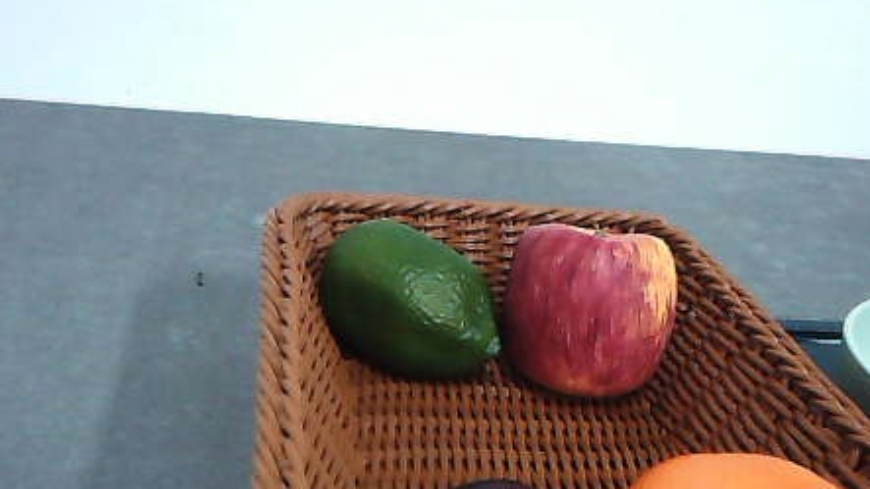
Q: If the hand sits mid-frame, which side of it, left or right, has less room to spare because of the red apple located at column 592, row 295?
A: right
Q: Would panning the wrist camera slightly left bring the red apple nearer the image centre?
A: no
